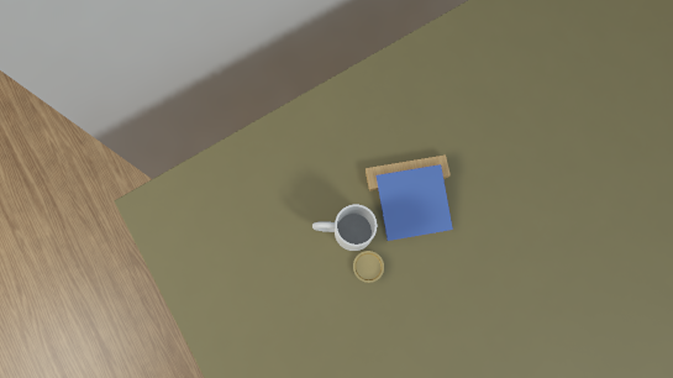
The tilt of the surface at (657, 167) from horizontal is 0 deg.
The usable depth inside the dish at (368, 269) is 0.6 centimeters.
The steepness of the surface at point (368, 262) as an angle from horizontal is 1 deg.
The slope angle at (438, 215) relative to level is 11 deg.
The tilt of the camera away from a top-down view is 12 deg.
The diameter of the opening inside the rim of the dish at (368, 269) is 4.5 centimeters.
